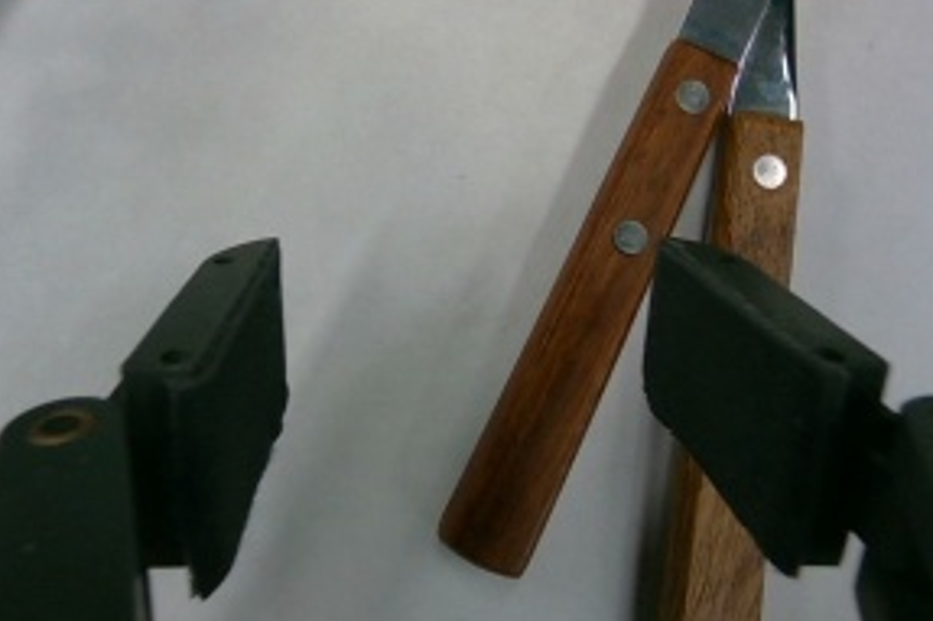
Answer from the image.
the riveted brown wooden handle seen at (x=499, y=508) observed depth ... 12.5 centimeters
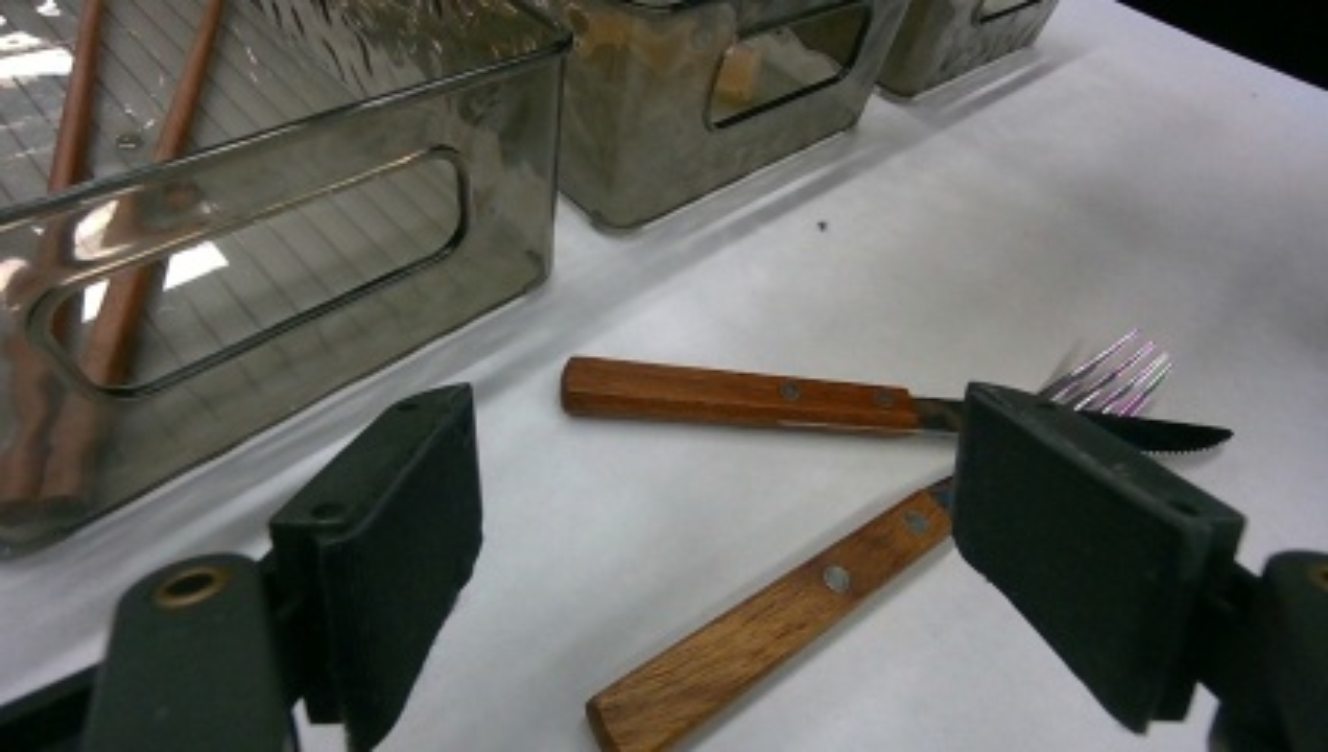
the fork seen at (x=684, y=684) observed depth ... 13.7 centimeters
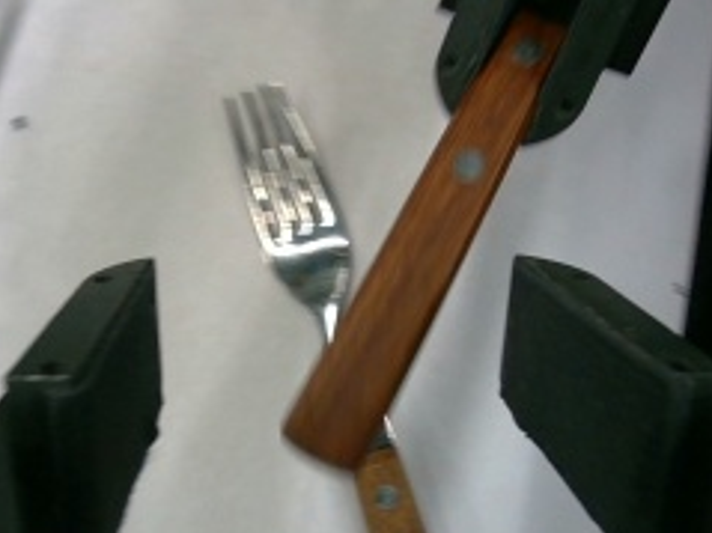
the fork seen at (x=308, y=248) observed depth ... 18.7 centimeters
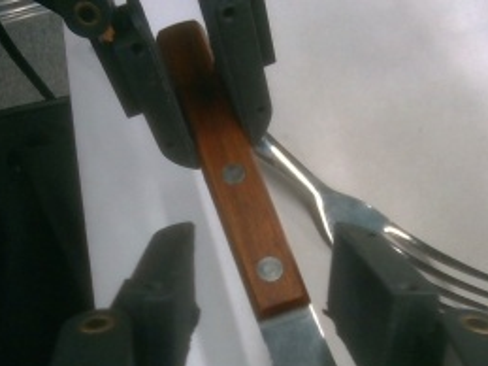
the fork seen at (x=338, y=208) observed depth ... 15.8 centimeters
